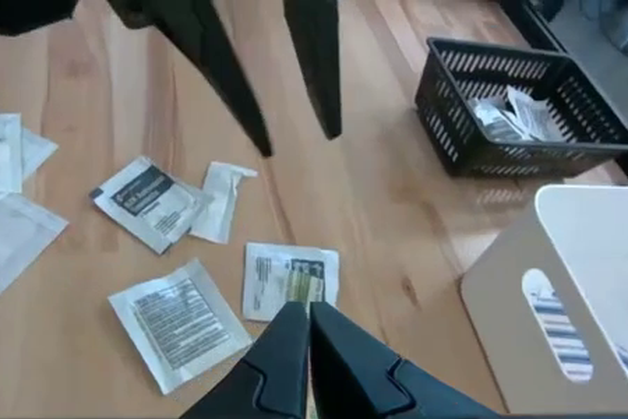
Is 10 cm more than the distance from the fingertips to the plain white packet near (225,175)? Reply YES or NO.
NO
